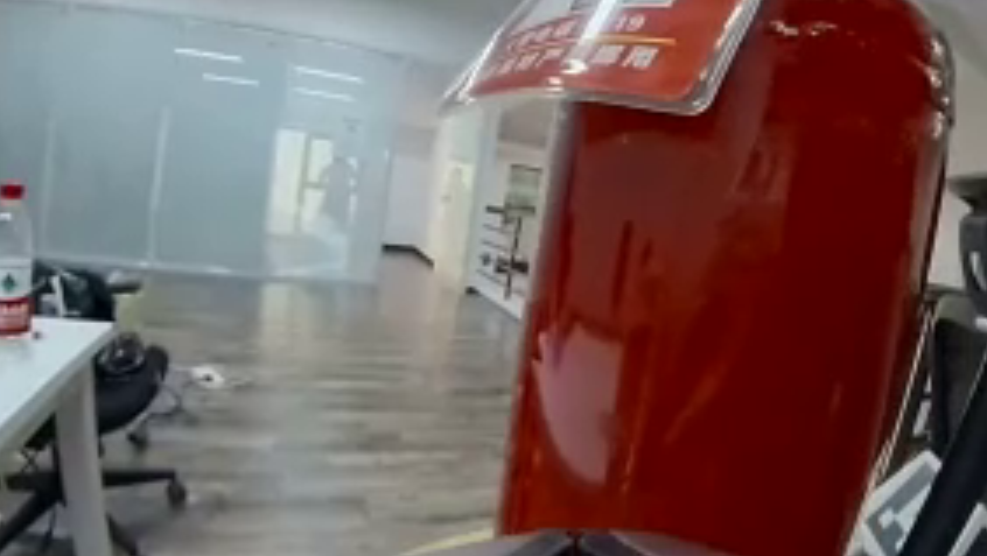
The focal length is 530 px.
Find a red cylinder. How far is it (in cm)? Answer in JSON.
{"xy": [719, 340], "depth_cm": 12.8}
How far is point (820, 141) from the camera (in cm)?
11.8
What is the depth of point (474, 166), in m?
5.349
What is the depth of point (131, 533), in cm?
117.0
